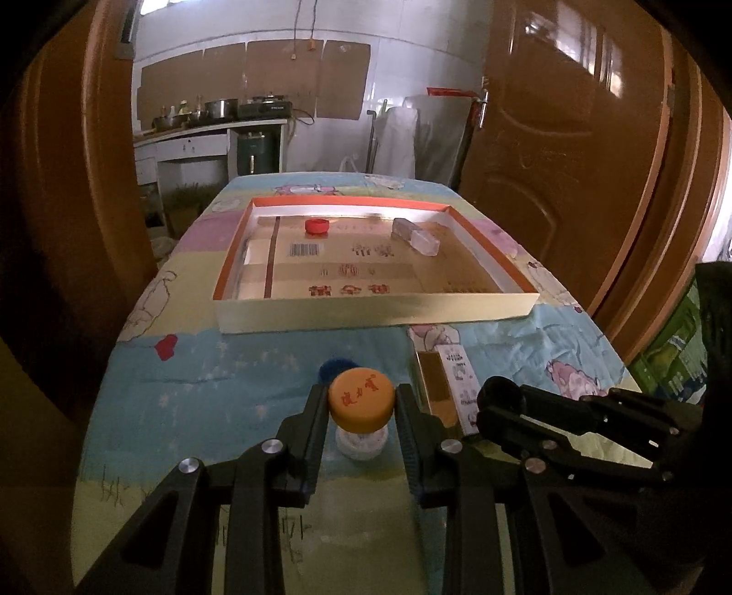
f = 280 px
[INFO] more distant: point 156,176 or point 491,320: Point 156,176
[INFO] nearer to lens (point 512,182 / point 444,290): Point 444,290
[INFO] shallower of point 587,236 and point 320,270: Point 320,270
[INFO] point 263,291 z distance from camera: 23.9 centimeters
[INFO] range point 263,291 to point 156,176: 178.0 centimeters
